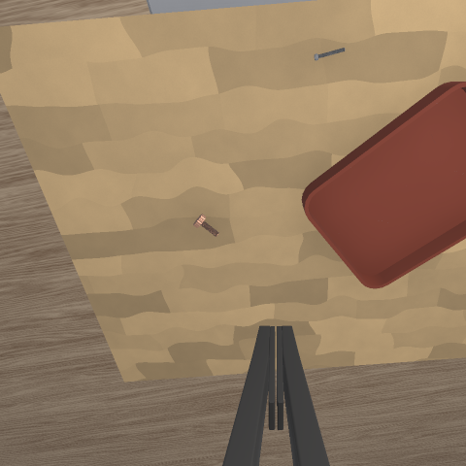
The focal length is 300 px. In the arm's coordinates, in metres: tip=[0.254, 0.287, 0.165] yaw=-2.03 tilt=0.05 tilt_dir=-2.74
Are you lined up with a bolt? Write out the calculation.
Bolt: pixel (205, 225)
Spot straight below the gripper: (267, 197)
Error right in the picture ≈ -0.063 m
Error up in the picture ≈ -0.024 m
Picture right, in the arm's axes = (cos(yaw), sin(yaw)) = (cos(-2.03), sin(-2.03)) = (-0.443, -0.896)
Picture up, in the arm's axes = (-sin(yaw), cos(yaw)) = (0.896, -0.443)
Move = error right * picture right + error up * picture up = -0.063 * (-0.443, -0.896) + (-0.024) * (0.896, -0.443) = (0.006, 0.067) m
New position = tip + move = (0.254, 0.287) + (0.006, 0.067) = (0.260, 0.354) m
Length of the move = sqrt(0.006^2 + 0.067^2) = 0.067 m
Lined up (within 0.02 m)? 0.067 >= 0.02, so no
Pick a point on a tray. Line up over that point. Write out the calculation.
Tray: pixel (416, 185)
Spot straight below the gripper: (267, 197)
Error right in the picture ≈ 0.144 m
Error up in the picture ≈ 0.011 m
Picture right, in the arm's axes = (cos(yaw), sin(yaw)) = (cos(-2.03), sin(-2.03)) = (-0.443, -0.896)
Picture up, in the arm's axes = (-sin(yaw), cos(yaw)) = (0.896, -0.443)
Move = error right * picture right + error up * picture up = 0.144 * (-0.443, -0.896) + 0.011 * (0.896, -0.443) = (-0.054, -0.134) m
New position = tip + move = (0.254, 0.287) + (-0.054, -0.134) = (0.200, 0.153) m
Length of the move = sqrt((-0.054)^2 + (-0.134)^2) = 0.144 m
Lined up before the move (within 0.02 m)? 0.144 >= 0.02, so no
